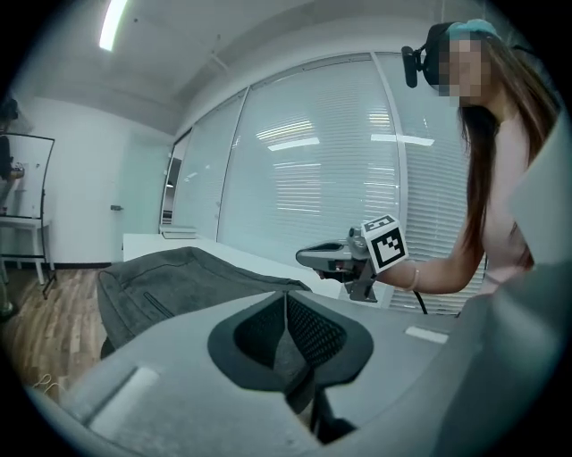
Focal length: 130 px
- I want to know how far the spot at [294, 157] is from the camera. No need to be exact.
- 701 millimeters
- the depth at the spot at [215, 311]? No need to be exact.
- 70 millimeters
- What's the distance from my viewpoint to the spot at [192, 132]? No need to be exact.
- 1532 millimeters
- Distance of the spot at [274, 133] from the lens? No need to be exact.
- 779 millimeters
- Which is nearer in depth, the spot at [333, 133] or the spot at [374, 217]?
- the spot at [374, 217]
- What's the 3D distance the spot at [374, 217] to the spot at [215, 311]? No need to be exact.
- 613 millimeters
